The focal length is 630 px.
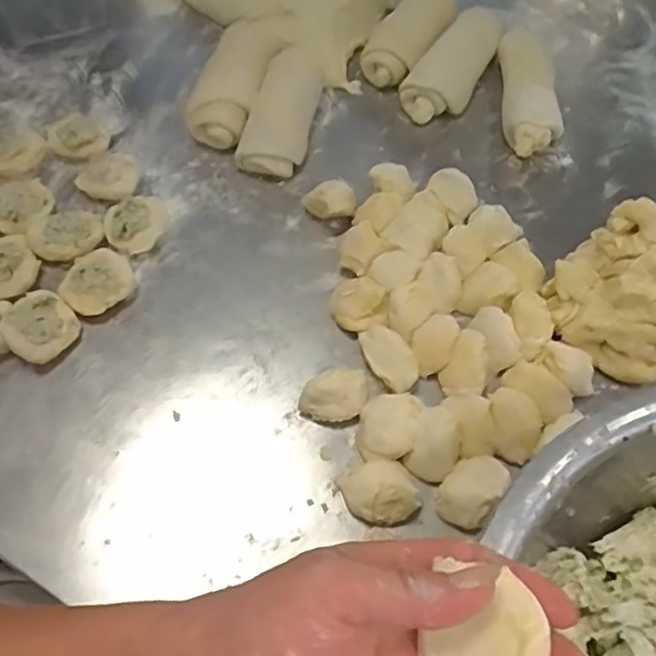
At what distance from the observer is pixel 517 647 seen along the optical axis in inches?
9.77

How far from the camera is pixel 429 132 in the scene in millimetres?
611

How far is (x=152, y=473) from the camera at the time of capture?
444 mm

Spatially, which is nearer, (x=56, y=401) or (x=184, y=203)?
(x=56, y=401)

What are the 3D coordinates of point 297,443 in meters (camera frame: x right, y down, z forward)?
(-0.022, 0.085, 0.460)

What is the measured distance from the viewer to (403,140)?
1.997 ft

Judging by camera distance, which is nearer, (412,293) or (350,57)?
(412,293)

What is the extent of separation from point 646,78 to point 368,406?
1.548 feet

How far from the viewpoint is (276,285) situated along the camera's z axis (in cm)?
53.2

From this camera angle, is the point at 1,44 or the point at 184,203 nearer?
the point at 184,203

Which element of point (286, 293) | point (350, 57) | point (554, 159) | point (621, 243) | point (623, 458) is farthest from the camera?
point (350, 57)

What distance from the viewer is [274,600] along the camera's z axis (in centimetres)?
24.0

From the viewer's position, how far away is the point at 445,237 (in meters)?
0.515

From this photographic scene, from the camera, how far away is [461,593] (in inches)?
9.48

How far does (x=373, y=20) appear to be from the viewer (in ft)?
2.139

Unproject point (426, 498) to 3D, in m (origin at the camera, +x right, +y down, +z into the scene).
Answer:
(0.066, 0.113, 0.419)

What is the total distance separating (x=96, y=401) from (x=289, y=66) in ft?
1.180

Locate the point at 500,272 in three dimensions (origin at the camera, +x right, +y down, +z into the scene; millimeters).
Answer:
(140, -45, 509)

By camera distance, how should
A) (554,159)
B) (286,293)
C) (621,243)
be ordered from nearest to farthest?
(621,243)
(286,293)
(554,159)

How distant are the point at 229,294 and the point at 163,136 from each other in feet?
0.671

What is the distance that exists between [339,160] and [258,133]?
8.3 cm

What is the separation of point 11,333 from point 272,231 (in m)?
0.225

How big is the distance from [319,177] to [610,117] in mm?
293
